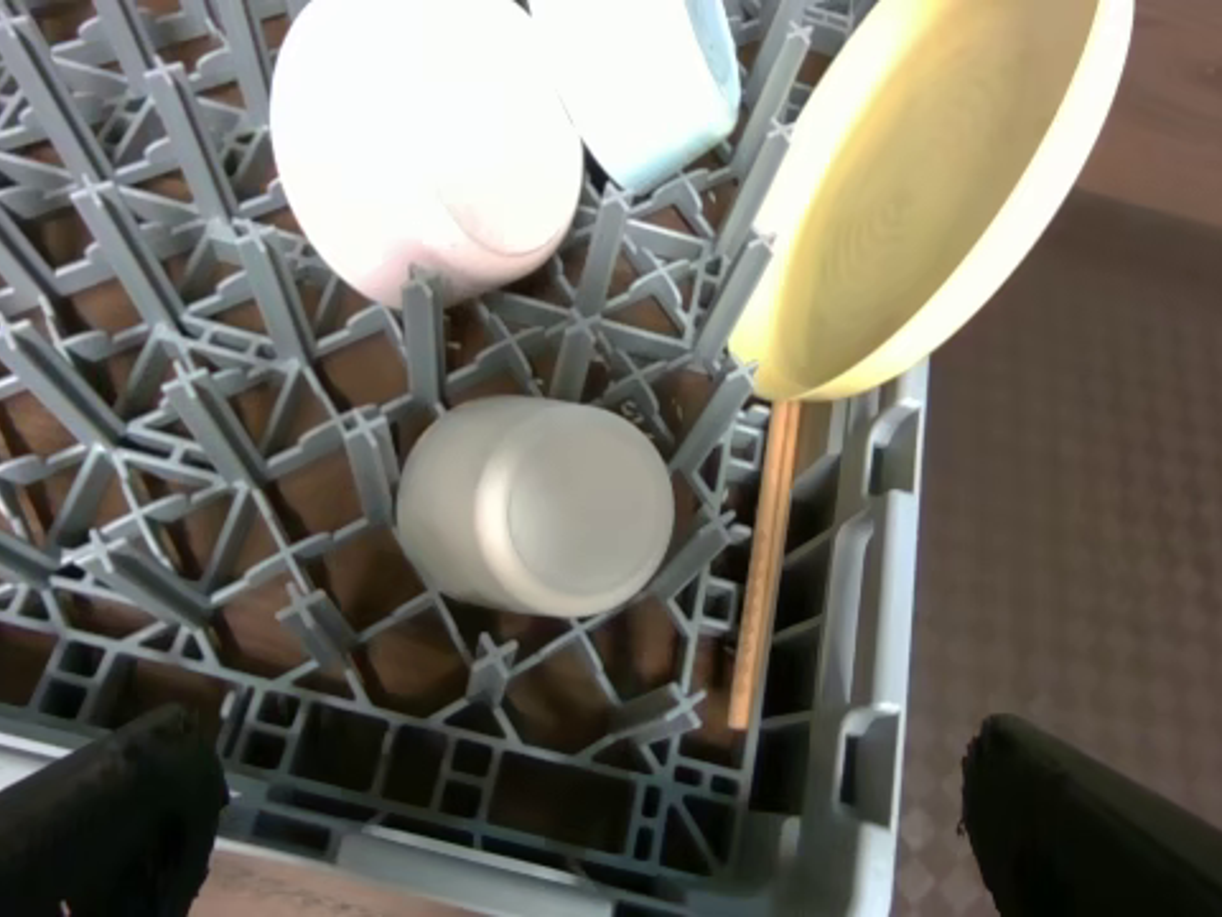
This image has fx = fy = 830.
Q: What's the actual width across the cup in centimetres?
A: 5.7 cm
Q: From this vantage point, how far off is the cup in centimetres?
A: 21.6 cm
